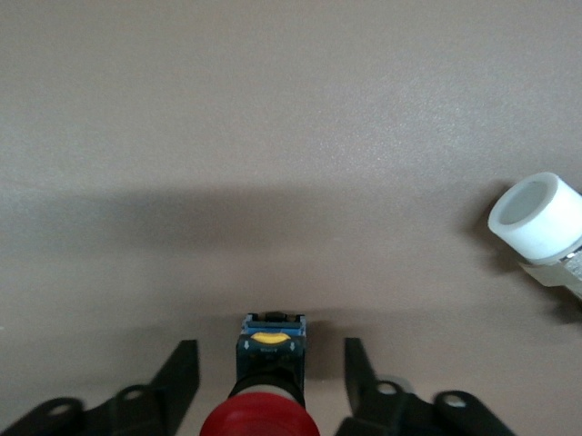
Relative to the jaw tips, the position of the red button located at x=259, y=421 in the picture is lower.
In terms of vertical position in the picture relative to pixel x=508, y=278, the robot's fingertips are further down.
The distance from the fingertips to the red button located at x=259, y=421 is 6.3 cm.
